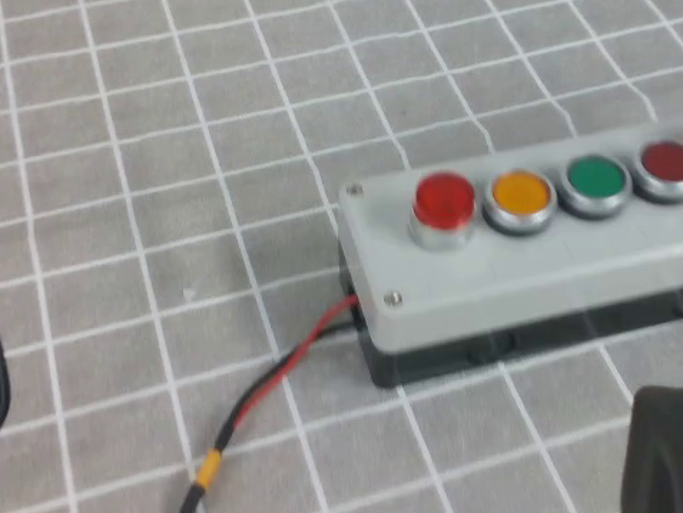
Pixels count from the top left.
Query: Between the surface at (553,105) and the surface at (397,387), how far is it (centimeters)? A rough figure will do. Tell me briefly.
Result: About 20 cm apart.
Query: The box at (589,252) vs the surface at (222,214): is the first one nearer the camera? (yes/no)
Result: Yes
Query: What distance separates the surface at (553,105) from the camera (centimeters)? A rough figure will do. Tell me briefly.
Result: 49 cm from the camera.
